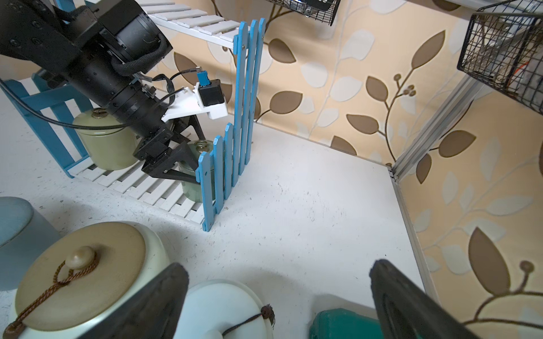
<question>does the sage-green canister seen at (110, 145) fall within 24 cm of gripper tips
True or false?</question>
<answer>False.</answer>
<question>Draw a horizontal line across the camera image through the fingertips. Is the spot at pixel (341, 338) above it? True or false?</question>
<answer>False.</answer>
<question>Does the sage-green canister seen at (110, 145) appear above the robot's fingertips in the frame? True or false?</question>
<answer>True.</answer>
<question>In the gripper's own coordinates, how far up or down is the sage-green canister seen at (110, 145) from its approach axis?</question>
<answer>Down by 3.5 cm.</answer>
